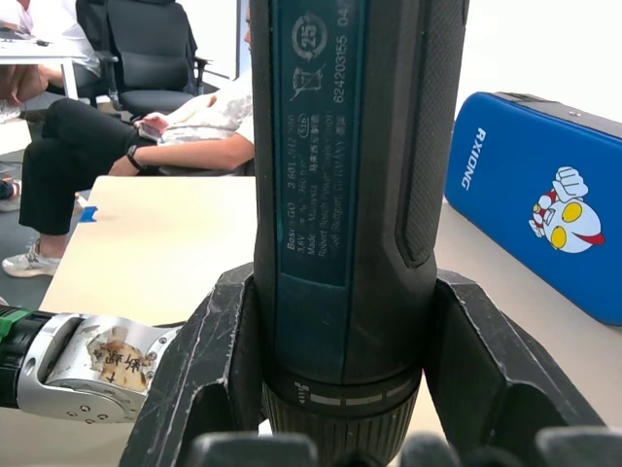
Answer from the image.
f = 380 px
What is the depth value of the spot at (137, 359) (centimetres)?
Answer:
~21.3 centimetres
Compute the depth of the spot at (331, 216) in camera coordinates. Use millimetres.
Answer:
~61 millimetres
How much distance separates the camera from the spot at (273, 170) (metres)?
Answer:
~0.063 metres
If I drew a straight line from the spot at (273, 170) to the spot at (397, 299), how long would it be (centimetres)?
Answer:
~3.1 centimetres
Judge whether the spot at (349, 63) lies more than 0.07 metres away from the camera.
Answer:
no
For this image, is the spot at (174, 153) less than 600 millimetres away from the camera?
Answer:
no
